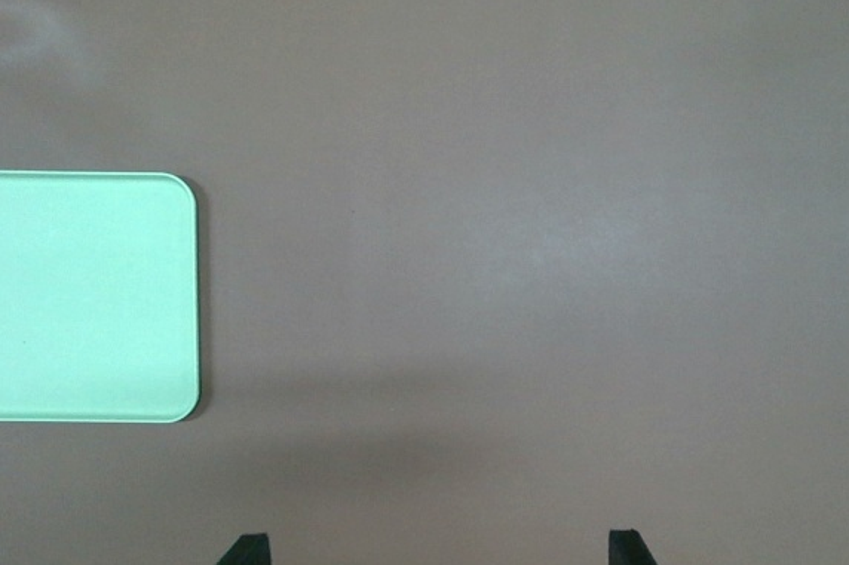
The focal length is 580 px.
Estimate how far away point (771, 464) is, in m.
0.625
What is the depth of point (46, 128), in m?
0.602
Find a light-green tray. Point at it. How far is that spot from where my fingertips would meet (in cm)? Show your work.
Where the fingertips would meet: pixel (440, 540), depth ≈ 16.4 cm
Light-green tray: pixel (97, 246), depth ≈ 60.7 cm
Forward = object depth − fingertip depth = 60.7 − 16.4 = 44.3 cm
Right of the fingertips ≈ -39.6 cm
Down from the fingertips ≈ -15.0 cm
Straight-line distance = √(forward² + right² + down²) = √(44.3² + (-39.6)² + (-15.0)²) = 61.3 cm
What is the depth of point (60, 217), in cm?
60.5
